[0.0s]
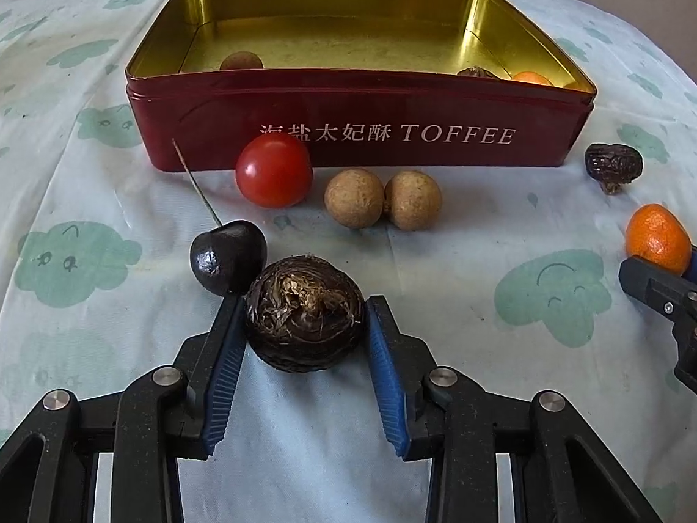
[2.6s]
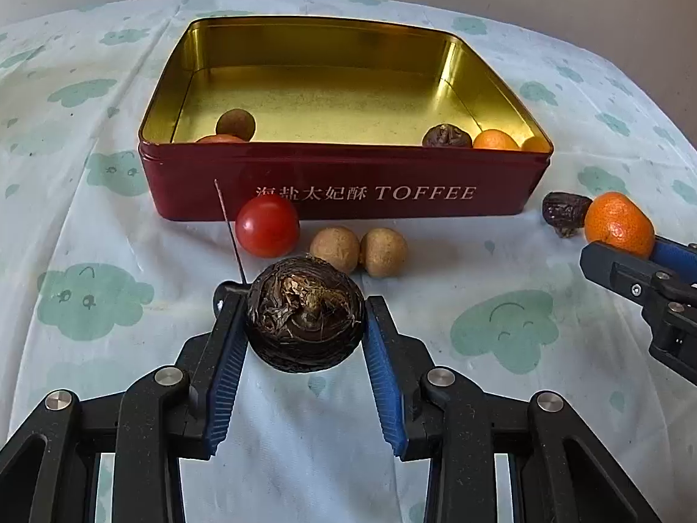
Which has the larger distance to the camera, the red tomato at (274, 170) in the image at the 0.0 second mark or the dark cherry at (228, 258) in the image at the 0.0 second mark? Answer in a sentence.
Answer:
That would be the red tomato.
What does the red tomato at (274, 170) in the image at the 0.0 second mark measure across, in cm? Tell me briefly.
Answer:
Just about 3 cm.
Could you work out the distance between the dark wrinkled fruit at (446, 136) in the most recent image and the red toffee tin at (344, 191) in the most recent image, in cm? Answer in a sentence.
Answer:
It comes to 9 cm.
